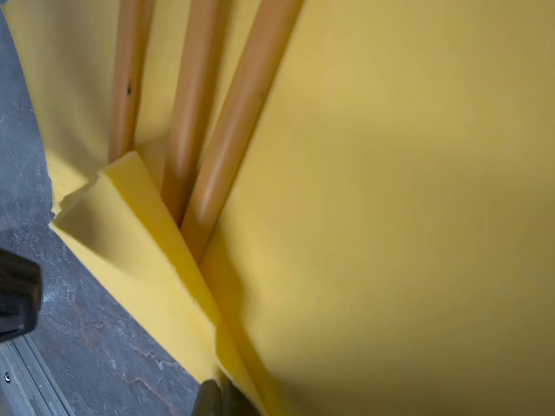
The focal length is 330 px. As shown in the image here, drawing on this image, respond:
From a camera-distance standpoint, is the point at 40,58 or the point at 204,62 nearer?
the point at 204,62

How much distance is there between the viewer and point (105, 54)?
0.326ft

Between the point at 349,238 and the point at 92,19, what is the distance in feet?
0.341

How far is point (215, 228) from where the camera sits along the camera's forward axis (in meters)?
0.086

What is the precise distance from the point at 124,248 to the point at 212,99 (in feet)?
0.153

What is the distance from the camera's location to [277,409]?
85 mm

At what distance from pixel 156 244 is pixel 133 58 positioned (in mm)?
51

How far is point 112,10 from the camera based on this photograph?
0.094 meters

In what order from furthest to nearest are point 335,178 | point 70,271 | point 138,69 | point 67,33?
point 70,271 > point 67,33 > point 138,69 > point 335,178

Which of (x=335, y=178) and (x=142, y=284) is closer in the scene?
(x=335, y=178)

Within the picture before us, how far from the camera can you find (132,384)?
13.2 cm

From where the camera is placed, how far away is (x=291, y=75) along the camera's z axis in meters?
0.066

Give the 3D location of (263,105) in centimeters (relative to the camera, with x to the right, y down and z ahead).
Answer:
(-0.3, -2.0, 7.0)

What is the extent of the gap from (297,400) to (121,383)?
100mm

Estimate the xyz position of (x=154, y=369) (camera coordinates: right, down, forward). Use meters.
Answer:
(-0.048, 0.059, 0.120)

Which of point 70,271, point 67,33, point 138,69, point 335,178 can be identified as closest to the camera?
point 335,178

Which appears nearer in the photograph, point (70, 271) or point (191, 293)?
point (191, 293)

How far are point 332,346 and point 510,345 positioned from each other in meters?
0.031

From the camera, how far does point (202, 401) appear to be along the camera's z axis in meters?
0.080

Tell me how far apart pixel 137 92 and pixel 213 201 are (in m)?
0.042

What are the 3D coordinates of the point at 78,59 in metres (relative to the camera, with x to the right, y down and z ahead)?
(-0.072, -0.051, 0.110)

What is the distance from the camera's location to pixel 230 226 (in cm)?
8.3

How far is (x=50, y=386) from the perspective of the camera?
0.655 feet
